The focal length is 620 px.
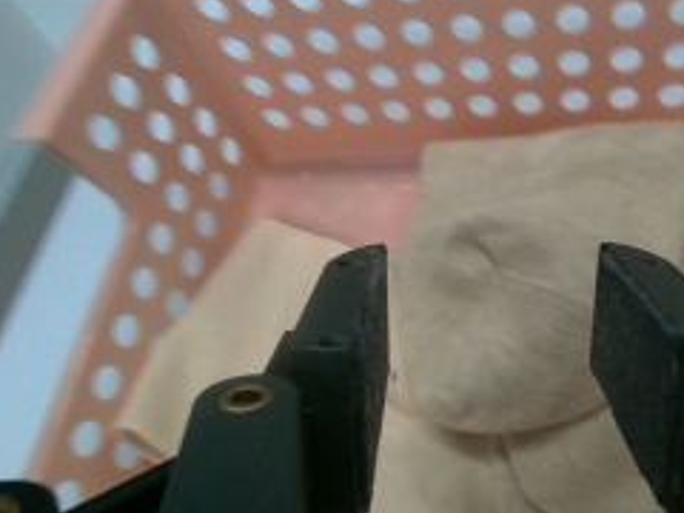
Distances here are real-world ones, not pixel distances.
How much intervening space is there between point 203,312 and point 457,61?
0.357ft

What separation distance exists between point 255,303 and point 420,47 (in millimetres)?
93

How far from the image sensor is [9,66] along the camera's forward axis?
27.2 cm

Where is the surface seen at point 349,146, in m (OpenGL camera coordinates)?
(0.003, 0.040, -0.230)

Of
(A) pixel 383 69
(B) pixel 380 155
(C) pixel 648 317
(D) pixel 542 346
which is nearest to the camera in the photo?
(C) pixel 648 317

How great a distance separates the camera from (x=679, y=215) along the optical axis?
5.33 inches

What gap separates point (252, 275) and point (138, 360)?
4.1 cm

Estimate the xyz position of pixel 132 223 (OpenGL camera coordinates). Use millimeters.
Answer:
(-59, 9, -189)

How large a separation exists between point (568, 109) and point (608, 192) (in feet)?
0.19

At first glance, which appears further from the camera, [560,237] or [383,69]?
[383,69]

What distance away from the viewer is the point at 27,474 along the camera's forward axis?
0.519 feet

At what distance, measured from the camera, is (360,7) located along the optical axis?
18.0 centimetres

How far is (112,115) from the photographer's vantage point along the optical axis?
0.603 ft

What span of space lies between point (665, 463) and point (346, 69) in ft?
0.53

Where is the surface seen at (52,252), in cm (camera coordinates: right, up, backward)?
(-11.4, 0.2, -27.0)

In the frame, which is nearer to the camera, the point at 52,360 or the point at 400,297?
the point at 400,297

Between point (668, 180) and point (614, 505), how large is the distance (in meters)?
0.08

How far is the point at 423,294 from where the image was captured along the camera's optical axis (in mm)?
161

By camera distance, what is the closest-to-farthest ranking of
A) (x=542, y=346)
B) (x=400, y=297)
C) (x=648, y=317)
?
(x=648, y=317) < (x=542, y=346) < (x=400, y=297)

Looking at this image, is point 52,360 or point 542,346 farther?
point 52,360

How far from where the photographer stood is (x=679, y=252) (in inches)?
5.21

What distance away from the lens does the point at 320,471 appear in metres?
0.08

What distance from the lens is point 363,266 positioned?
3.86 inches
